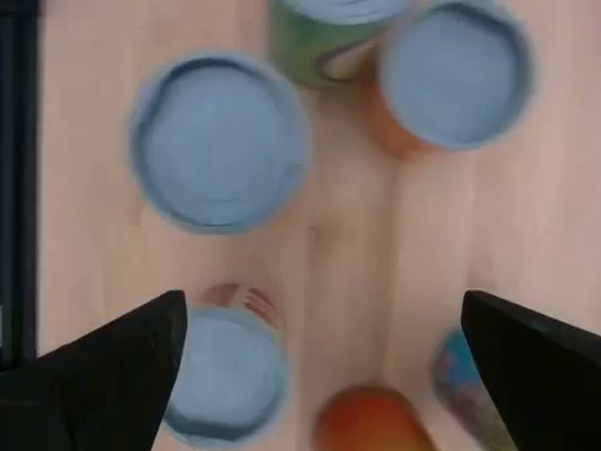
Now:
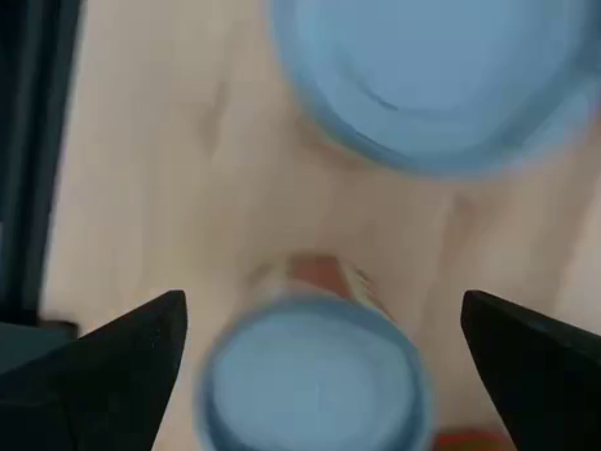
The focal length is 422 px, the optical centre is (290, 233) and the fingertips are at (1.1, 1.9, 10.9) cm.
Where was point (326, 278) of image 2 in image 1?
[221, 297]
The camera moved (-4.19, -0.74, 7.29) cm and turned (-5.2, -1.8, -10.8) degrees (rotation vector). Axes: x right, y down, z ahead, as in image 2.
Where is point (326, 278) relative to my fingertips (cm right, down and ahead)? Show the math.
Match in image 1: (221, 297)
Lens distortion: small
Corrected for the turn = (221, 297) rotated by (5.2, 1.8, 10.8) degrees = (228, 246)
Disparity in x = 228 - 326 = -98 px
Pixels from centre = 228 - 290 = -62 px
Depth = (focal length × move right - pixels from centre × move ahead) / disparity = (422 × (-4.19) - (-62) × 7.29) / (-98) = (-1768.18 - (-451.98)) / (-98) = -1316.2 / (-98) = 13.4 cm
Right of the camera = (x - centre x) × depth / focal length = (326 - 290) × 13.4 / 422 = 1.1 cm
Down from the camera = (y - centre y) × depth / focal length = (278 - 233) × 13.4 / 422 = 1.4 cm
Offset = (right, down, depth) - fingertips = (1.1, 1.4, 13.4) - (1.1, 1.9, 10.9) = (0.0, -0.5, 2.5) cm
Would the fingertips close on that exact spot? no
